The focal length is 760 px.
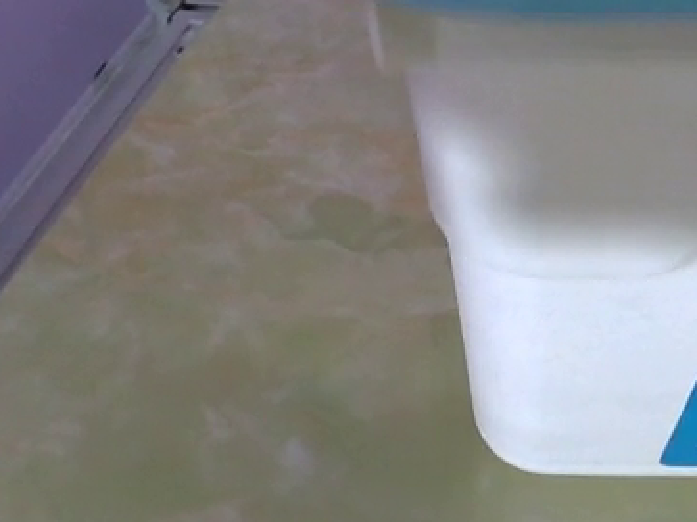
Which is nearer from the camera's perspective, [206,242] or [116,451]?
[116,451]

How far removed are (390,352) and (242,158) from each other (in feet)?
0.395

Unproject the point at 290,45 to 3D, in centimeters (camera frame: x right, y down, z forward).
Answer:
(-2.7, -10.5, 37.7)

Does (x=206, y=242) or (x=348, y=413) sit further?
(x=206, y=242)

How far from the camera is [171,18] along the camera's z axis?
447 millimetres

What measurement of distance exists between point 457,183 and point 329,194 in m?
0.182

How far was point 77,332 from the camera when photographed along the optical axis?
273 millimetres

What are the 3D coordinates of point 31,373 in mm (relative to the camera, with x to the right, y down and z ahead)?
(-106, 38, 263)

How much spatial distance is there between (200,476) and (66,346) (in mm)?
76

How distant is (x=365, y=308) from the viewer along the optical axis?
0.262m

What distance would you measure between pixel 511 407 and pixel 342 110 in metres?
0.193

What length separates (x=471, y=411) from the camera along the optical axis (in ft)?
0.752

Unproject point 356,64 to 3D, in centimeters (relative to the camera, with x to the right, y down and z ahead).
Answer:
(0.4, -9.2, 35.9)

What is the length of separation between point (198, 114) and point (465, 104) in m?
0.261

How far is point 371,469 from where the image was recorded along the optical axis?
0.222 metres

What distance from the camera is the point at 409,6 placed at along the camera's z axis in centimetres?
8.0

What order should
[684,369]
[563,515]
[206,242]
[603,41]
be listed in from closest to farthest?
[603,41], [684,369], [563,515], [206,242]

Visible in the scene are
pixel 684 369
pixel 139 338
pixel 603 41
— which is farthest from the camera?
pixel 139 338

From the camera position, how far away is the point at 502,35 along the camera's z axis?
3.60 inches

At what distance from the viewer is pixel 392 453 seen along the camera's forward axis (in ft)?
0.735

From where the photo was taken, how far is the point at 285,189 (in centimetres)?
30.8

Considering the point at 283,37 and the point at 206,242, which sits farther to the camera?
the point at 283,37

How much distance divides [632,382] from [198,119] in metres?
0.244
